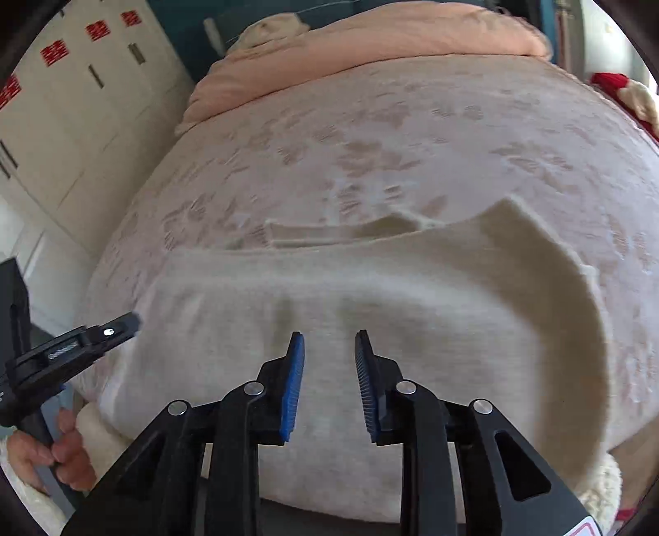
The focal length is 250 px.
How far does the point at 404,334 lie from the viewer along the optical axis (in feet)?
0.62

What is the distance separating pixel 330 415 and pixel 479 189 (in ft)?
0.94

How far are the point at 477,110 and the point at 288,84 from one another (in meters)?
0.67

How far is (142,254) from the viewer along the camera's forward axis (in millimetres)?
400

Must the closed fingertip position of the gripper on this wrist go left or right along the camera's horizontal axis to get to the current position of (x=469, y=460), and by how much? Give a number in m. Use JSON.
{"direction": "right", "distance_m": 0.039}

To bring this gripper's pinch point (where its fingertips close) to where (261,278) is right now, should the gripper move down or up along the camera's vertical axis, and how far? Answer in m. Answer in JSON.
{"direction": "up", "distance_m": 0.035}

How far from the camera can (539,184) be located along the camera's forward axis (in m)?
0.23

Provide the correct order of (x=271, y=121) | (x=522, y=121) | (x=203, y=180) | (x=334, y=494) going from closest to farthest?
(x=334, y=494) < (x=522, y=121) < (x=203, y=180) < (x=271, y=121)

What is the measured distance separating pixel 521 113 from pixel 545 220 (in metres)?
0.33

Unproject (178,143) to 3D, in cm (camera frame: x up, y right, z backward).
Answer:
(51.0, -58.7, -75.0)

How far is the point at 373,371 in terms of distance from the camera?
0.289 ft

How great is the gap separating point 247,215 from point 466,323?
1.015 feet

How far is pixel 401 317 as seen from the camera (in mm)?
195

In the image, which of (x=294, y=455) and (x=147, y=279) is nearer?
(x=294, y=455)

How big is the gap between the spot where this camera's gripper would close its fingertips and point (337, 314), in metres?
0.09

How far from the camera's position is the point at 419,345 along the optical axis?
18.1cm

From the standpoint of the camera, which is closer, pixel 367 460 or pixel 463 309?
pixel 367 460

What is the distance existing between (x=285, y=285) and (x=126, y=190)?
1.45m

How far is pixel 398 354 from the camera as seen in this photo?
18.3 cm

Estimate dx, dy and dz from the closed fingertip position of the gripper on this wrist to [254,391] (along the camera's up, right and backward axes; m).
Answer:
(-0.001, -0.026, 0.055)

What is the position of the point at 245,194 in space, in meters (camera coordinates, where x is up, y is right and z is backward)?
(0.132, -0.139, -0.380)

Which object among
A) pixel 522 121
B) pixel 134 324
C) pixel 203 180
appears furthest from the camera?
pixel 203 180

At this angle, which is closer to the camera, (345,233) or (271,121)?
(345,233)

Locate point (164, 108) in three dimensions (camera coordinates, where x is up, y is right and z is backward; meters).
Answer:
(1.196, -1.187, -1.216)

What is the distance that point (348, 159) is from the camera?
34.9 cm

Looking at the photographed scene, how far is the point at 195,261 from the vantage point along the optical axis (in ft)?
1.03

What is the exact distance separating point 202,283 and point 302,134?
1.124 ft
